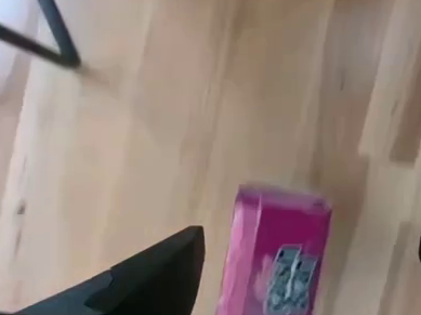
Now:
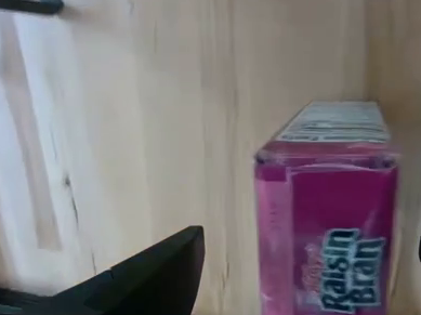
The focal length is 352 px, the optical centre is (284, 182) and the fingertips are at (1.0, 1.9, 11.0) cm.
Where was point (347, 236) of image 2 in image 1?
[293, 251]
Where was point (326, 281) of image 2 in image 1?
[272, 287]
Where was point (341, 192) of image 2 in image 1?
[293, 222]
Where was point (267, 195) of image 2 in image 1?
[242, 218]
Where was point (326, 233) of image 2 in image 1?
[279, 248]
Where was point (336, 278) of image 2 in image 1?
[280, 284]
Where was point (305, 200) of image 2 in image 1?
[267, 226]
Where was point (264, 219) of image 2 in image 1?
[237, 237]
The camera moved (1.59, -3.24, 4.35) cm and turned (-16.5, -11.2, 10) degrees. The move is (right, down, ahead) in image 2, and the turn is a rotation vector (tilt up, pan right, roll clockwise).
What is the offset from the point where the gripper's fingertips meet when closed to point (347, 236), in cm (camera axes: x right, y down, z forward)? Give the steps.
In image 1: (293, 251)
Lens distortion: small
With the camera's turn undone = (293, 251) rotated by (16.5, 11.2, -10) degrees = (366, 141)
Disparity in y = 141 - 236 = -95 px
Pixels from centre = 141 - 182 = -41 px
Depth = (focal length * move down - pixels from centre * move ahead) / disparity = (352 * (-3.24) - (-41) * 4.35) / (-95) = (-1140.48 - (-178.35)) / (-95) = -962.13 / (-95) = 10.1 cm
Right of the camera = (x - centre x) * depth / focal length = (347 - 284) * 10.1 / 352 = 1.8 cm
Down from the camera = (y - centre y) * depth / focal length = (236 - 182) * 10.1 / 352 = 1.5 cm
From the fingertips = (right, down, depth) - fingertips = (1.8, 1.5, 10.1) - (1.0, 1.9, 11.0) = (0.8, -0.4, -0.9) cm
Between the fingers? yes
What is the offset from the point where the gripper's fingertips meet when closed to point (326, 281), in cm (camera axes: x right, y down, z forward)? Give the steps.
In image 1: (272, 287)
Lens distortion: small
With the camera's turn undone = (272, 287) rotated by (16.5, 11.2, -10) degrees = (350, 178)
Disparity in y = 178 - 281 = -103 px
Pixels from centre = 178 - 182 = -4 px
Depth = (focal length * move down - pixels from centre * move ahead) / disparity = (352 * (-3.24) - (-4) * 4.35) / (-103) = (-1140.48 - (-17.4)) / (-103) = -1123.08 / (-103) = 10.9 cm
Right of the camera = (x - centre x) * depth / focal length = (326 - 284) * 10.9 / 352 = 1.3 cm
Down from the camera = (y - centre y) * depth / focal length = (281 - 182) * 10.9 / 352 = 3.1 cm
From the fingertips = (right, down, depth) - fingertips = (1.3, 3.1, 10.9) - (1.0, 1.9, 11.0) = (0.3, 1.2, -0.1) cm
Between the fingers? maybe
